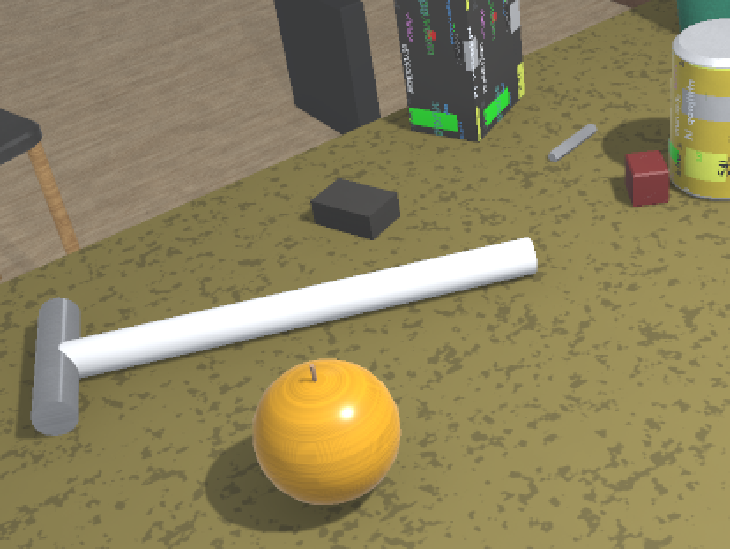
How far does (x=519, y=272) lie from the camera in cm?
73.3

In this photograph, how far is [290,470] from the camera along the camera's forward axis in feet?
1.847

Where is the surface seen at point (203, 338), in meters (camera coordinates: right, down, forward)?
(-0.103, 0.041, 0.715)

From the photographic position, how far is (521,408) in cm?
63.9

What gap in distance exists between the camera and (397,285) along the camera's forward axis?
0.723 meters

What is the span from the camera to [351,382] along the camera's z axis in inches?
22.57

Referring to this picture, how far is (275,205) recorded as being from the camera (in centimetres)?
86.8

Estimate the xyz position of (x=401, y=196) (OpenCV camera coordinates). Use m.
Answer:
(0.028, -0.059, 0.853)

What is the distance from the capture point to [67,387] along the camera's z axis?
0.684 metres

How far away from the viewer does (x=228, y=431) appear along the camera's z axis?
0.662 meters

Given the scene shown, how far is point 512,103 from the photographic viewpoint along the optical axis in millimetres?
944
